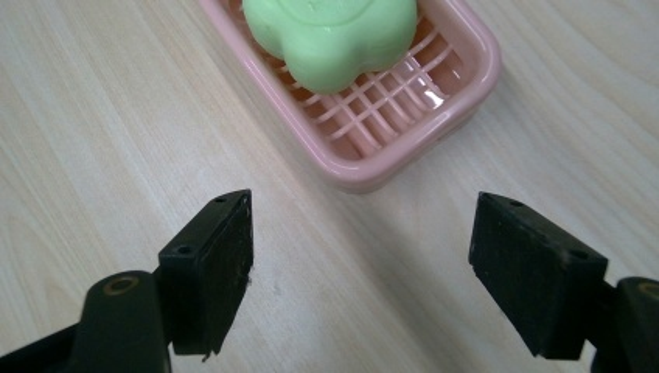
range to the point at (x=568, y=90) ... 0.155 m
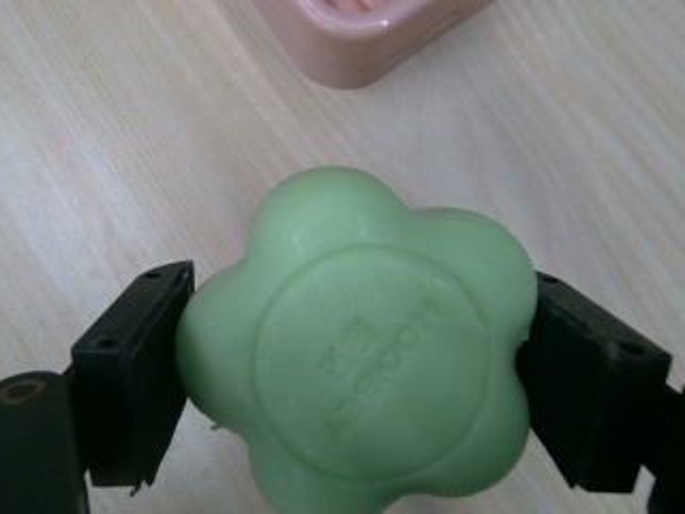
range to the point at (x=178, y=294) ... 0.083 m
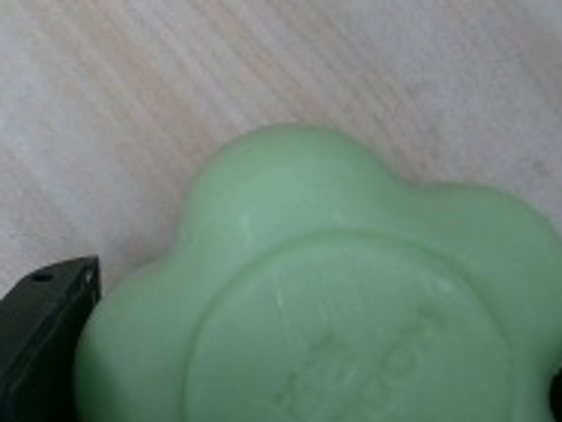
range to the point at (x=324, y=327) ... 0.067 m
